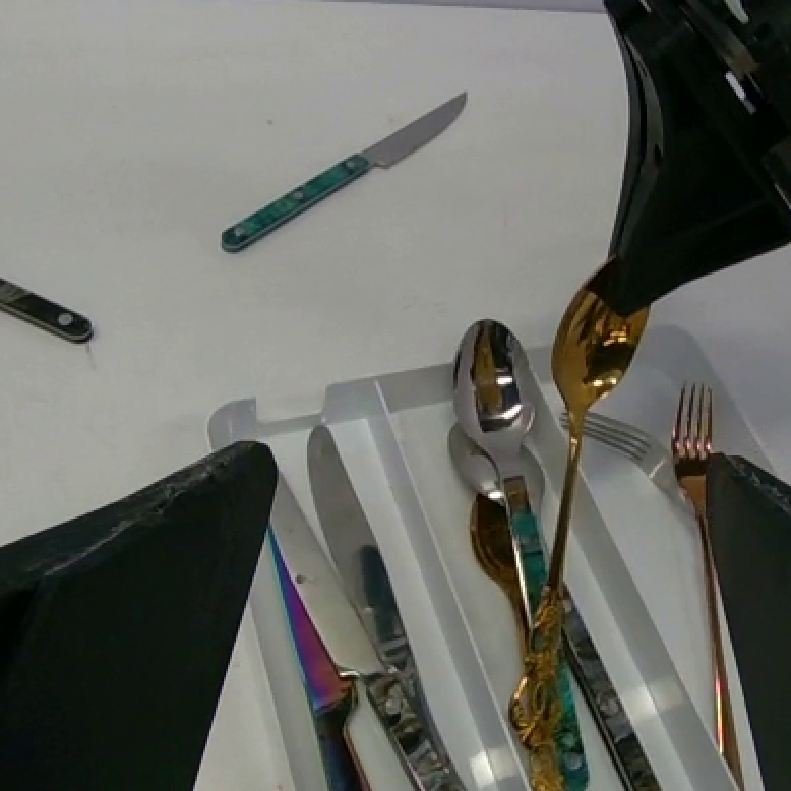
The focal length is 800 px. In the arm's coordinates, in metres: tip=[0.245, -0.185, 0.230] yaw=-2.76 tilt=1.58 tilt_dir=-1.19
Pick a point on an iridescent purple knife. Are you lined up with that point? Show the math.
Iridescent purple knife: pixel (318, 708)
Where the gripper would land if lowered straight down: (340, 760)
Gap right in the image ≈ -0.011 m
Gap up in the image ≈ 0.017 m
Image right, in the arm's axes = (cos(yaw), sin(yaw)) = (cos(-2.76), sin(-2.76)) = (-0.928, -0.372)
Image up, in the arm's axes = (-sin(yaw), cos(yaw)) = (0.372, -0.928)
Move = gap right × image right + gap up × image up = -0.011 × (-0.928, -0.372) + 0.017 × (0.372, -0.928) = (0.017, -0.012) m
Goal = tip + move = (0.245, -0.185) + (0.017, -0.012) = (0.262, -0.197) m
Distance to move = √(0.017² + (-0.012)²) = 0.021 m
Lined up (within 0.02 m)? 0.021 ≥ 0.02, so no
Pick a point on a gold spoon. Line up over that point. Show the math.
Gold spoon: pixel (568, 495)
Where the gripper would land if lowered straight down: (340, 760)
Gap right in the image ≈ 0.082 m
Gap up in the image ≈ 0.110 m
Image right, in the arm's axes = (cos(yaw), sin(yaw)) = (cos(-2.76), sin(-2.76)) = (-0.928, -0.372)
Image up, in the arm's axes = (-sin(yaw), cos(yaw)) = (0.372, -0.928)
Move = gap right × image right + gap up × image up = 0.082 × (-0.928, -0.372) + 0.110 × (0.372, -0.928) = (-0.035, -0.133) m
Goal = tip + move = (0.245, -0.185) + (-0.035, -0.133) = (0.210, -0.318) m
Distance to move = √((-0.035)² + (-0.133)²) = 0.138 m
Lined up to begin with (within 0.02 m)? 0.138 ≥ 0.02, so no
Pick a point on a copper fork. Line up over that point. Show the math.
Copper fork: pixel (692, 462)
Where the gripper would land if lowered straight down: (340, 760)
Gap right in the image ≈ 0.155 m
Gap up in the image ≈ 0.150 m
Image right, in the arm's axes = (cos(yaw), sin(yaw)) = (cos(-2.76), sin(-2.76)) = (-0.928, -0.372)
Image up, in the arm's axes = (-sin(yaw), cos(yaw)) = (0.372, -0.928)
Move = gap right × image right + gap up × image up = 0.155 × (-0.928, -0.372) + 0.150 × (0.372, -0.928) = (-0.088, -0.197) m
Goal = tip + move = (0.245, -0.185) + (-0.088, -0.197) = (0.157, -0.382) m
Distance to move = √((-0.088)² + (-0.197)²) = 0.216 m
Lined up to begin with (within 0.02 m)? 0.216 ≥ 0.02, so no
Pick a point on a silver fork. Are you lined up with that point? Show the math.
Silver fork: pixel (621, 436)
Where the gripper would land if lowered straight down: (340, 760)
Gap right in the image ≈ 0.124 m
Gap up in the image ≈ 0.172 m
Image right, in the arm's axes = (cos(yaw), sin(yaw)) = (cos(-2.76), sin(-2.76)) = (-0.928, -0.372)
Image up, in the arm's axes = (-sin(yaw), cos(yaw)) = (0.372, -0.928)
Move = gap right × image right + gap up × image up = 0.124 × (-0.928, -0.372) + 0.172 × (0.372, -0.928) = (-0.051, -0.206) m
Goal = tip + move = (0.245, -0.185) + (-0.051, -0.206) = (0.194, -0.391) m
Distance to move = √((-0.051)² + (-0.206)²) = 0.212 m
Lined up (within 0.02 m)? 0.212 ≥ 0.02, so no
